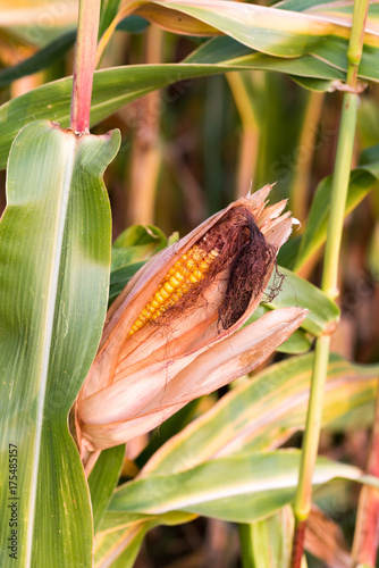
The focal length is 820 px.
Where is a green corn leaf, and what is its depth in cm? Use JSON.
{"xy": [227, 486], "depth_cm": 58.3}
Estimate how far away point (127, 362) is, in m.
0.470
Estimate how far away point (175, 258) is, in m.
0.445
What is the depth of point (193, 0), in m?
0.508
